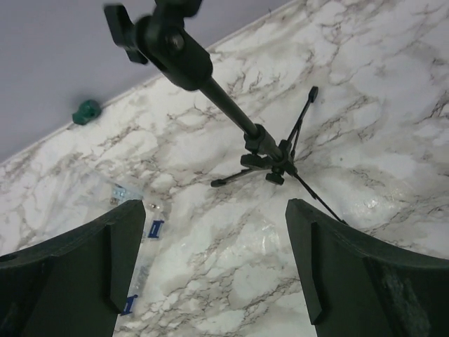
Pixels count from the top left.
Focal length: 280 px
Determine how far the end effector tips are from the black tripod stand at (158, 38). Report lengths in cm. 8.5 centimeters
